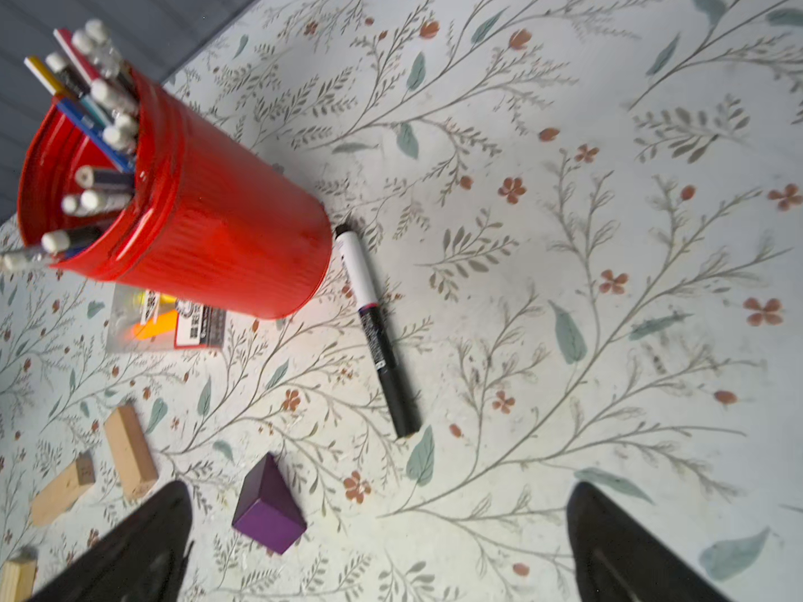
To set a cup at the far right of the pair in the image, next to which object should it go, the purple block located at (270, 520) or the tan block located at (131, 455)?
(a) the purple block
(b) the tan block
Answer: (a) the purple block
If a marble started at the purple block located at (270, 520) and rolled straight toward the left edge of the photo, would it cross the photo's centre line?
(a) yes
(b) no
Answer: (b) no
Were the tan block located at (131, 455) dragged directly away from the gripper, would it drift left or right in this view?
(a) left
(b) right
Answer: (a) left
